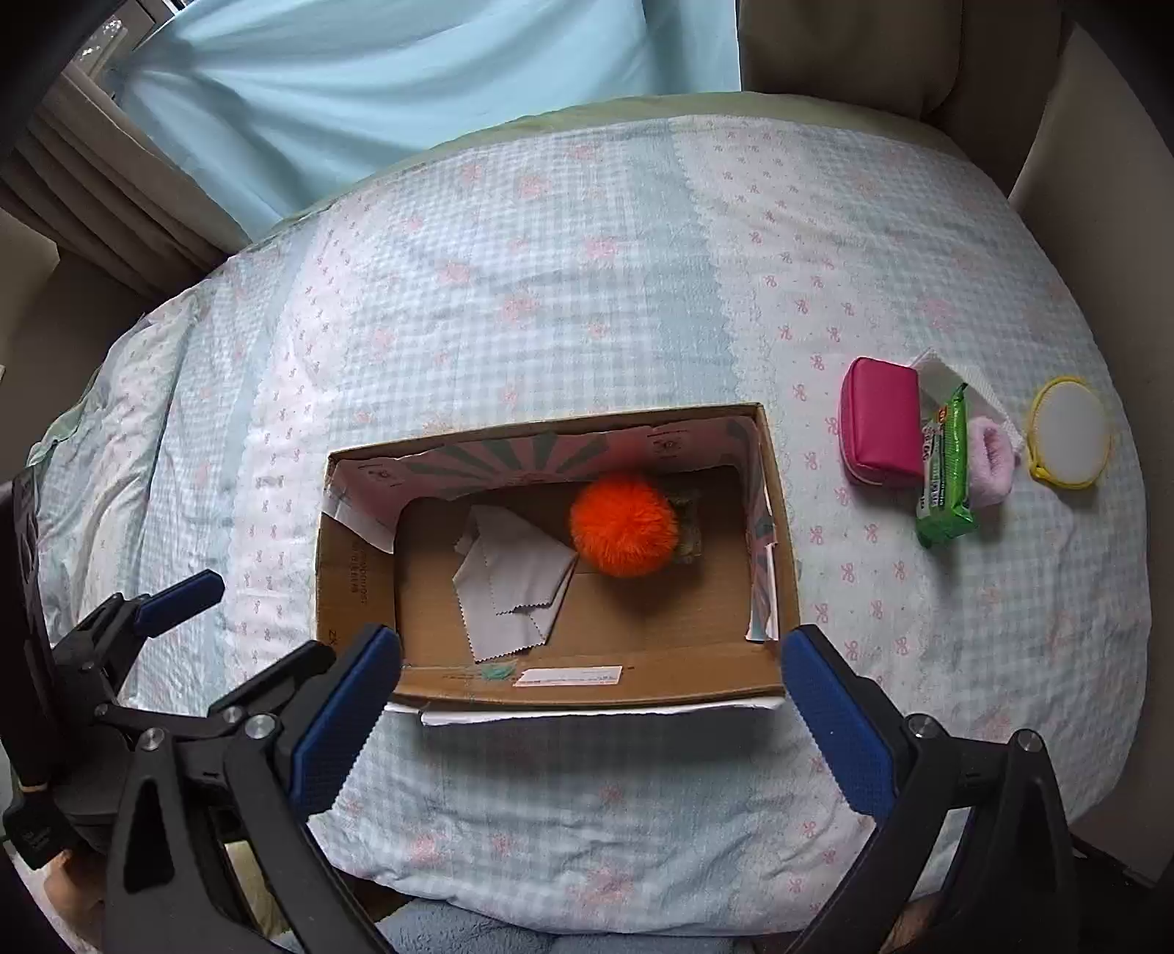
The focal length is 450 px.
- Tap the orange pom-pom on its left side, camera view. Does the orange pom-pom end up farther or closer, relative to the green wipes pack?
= closer
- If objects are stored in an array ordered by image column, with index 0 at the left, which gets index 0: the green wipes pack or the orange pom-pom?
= the orange pom-pom
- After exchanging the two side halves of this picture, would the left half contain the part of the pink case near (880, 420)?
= yes
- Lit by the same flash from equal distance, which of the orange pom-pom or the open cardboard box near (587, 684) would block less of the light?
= the orange pom-pom
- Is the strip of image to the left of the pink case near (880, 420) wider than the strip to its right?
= yes
